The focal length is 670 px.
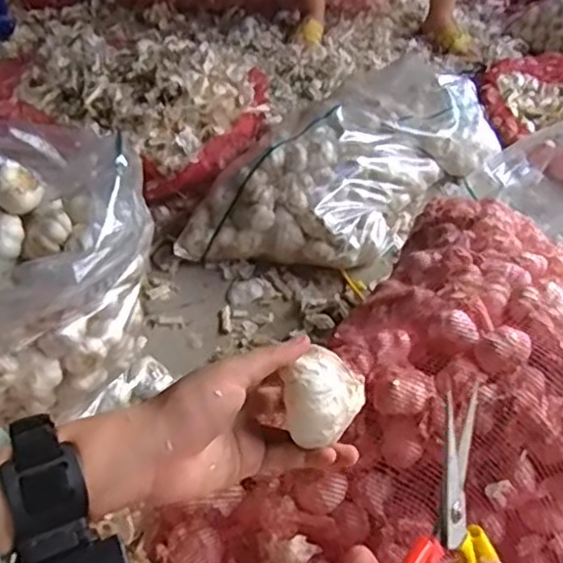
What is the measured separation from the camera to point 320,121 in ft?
3.909

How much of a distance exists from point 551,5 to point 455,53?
30.0 centimetres

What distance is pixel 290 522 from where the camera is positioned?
68.5cm

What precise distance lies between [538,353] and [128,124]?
0.864 meters

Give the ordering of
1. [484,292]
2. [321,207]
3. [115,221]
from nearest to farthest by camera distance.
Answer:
[115,221] < [484,292] < [321,207]

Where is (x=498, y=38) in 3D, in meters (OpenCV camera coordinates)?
(0.589, -0.659, 1.782)

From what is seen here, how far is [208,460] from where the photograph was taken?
0.384 metres

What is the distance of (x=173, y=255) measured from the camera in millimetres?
1136

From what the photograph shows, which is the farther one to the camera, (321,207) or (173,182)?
(173,182)

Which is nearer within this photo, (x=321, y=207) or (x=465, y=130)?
(x=321, y=207)

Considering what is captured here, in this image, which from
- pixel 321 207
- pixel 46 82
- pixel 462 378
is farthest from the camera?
pixel 46 82

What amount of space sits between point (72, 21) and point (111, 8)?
0.117 metres

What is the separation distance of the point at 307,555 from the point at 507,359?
0.275 metres

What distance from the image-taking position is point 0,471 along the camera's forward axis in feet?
1.094

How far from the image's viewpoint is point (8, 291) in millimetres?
543

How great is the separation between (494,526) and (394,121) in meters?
0.831

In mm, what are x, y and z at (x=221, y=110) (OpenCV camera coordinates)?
(-113, -323, 1274)

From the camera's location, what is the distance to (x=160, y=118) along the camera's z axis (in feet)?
4.037

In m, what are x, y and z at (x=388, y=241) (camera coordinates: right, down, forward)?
(0.188, -0.070, 1.170)

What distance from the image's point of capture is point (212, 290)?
1114mm

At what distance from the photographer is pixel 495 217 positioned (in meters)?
0.882

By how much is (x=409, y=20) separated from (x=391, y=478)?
60.33 inches

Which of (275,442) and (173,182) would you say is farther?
(173,182)
